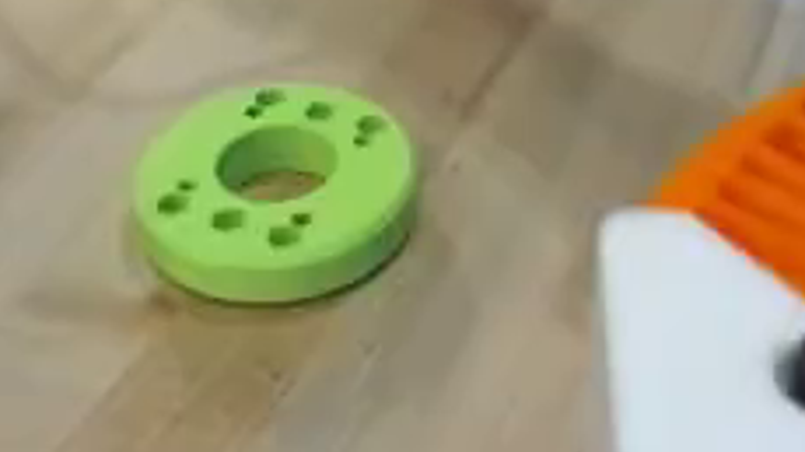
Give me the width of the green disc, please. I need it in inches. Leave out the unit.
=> 3.4
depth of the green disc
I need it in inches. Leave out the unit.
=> 16.4
